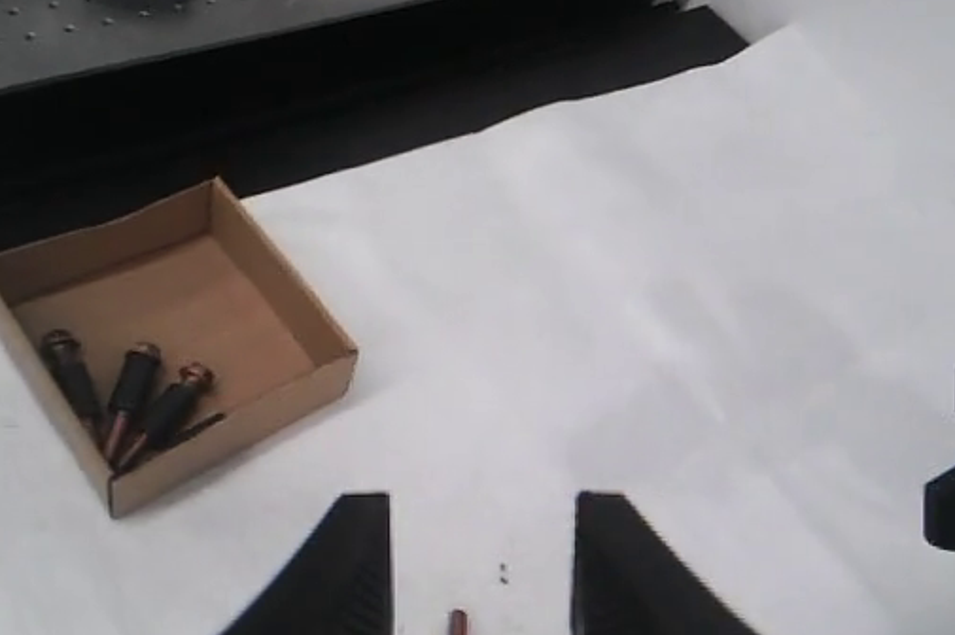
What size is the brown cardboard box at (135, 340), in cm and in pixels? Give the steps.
Actual size ≈ 15.1 cm
Endpoints: (36, 395), (287, 259)
Apparent size = sqrt((287 - 36)^2 + (395 - 259)^2) = 285 px
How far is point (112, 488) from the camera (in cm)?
45.4
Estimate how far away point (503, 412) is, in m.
0.58
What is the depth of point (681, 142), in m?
0.78
